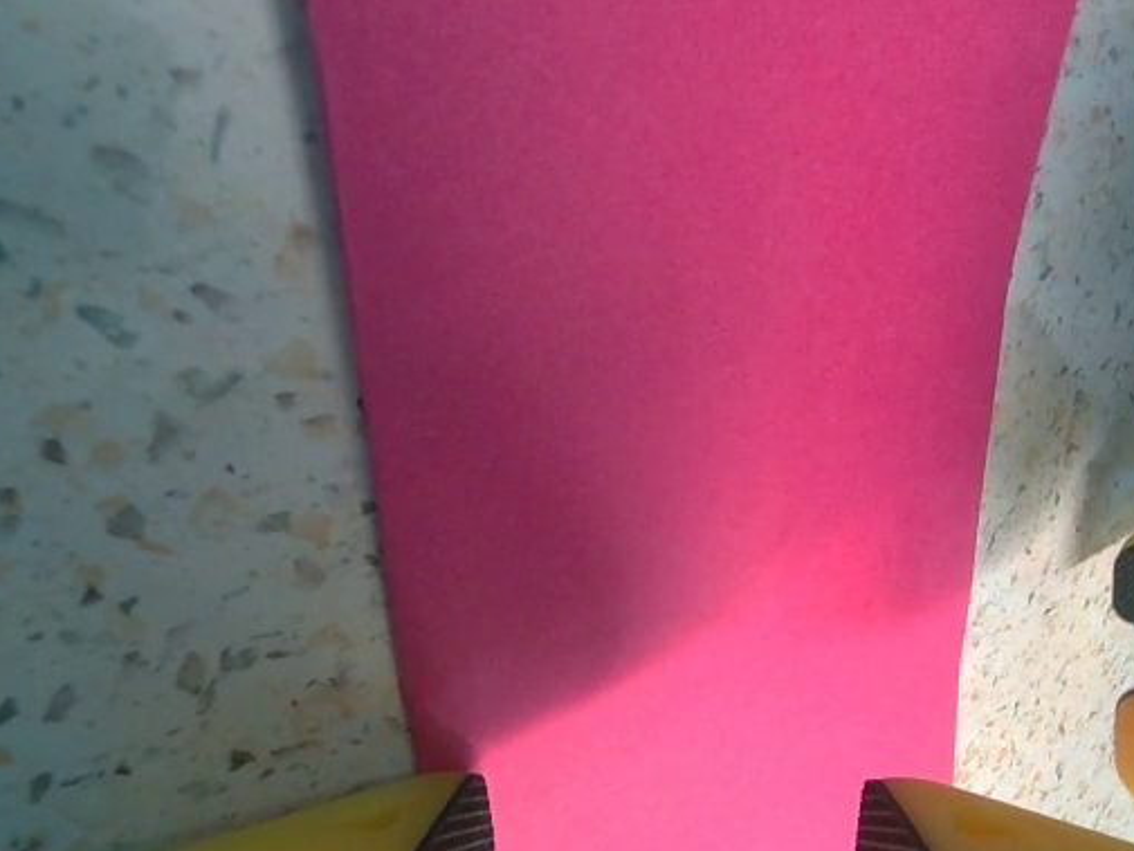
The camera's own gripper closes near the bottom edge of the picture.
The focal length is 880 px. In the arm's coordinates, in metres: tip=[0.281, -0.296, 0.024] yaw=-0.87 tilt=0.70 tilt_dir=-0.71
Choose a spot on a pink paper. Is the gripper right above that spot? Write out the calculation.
Pink paper: at (686, 209)
Going straight down, the gripper lands at: (598, 750)
Offset right in the image ≈ 0.012 m
Offset up in the image ≈ 0.061 m
Image right, in the arm's axes = (cos(yaw), sin(yaw)) = (cos(-0.87), sin(-0.87)) = (0.645, -0.764)
Image up, in the arm's axes = (-sin(yaw), cos(yaw)) = (0.764, 0.645)
Move = offset right × image right + offset up × image up = 0.012 × (0.645, -0.764) + 0.061 × (0.764, 0.645) = (0.054, 0.030) m
Goal = tip + move = (0.281, -0.296) + (0.054, 0.030) = (0.335, -0.266) m
Length of the move = √(0.054² + 0.030²) = 0.062 m
Lined up (within 0.02 m)? 0.062 ≥ 0.02, so no
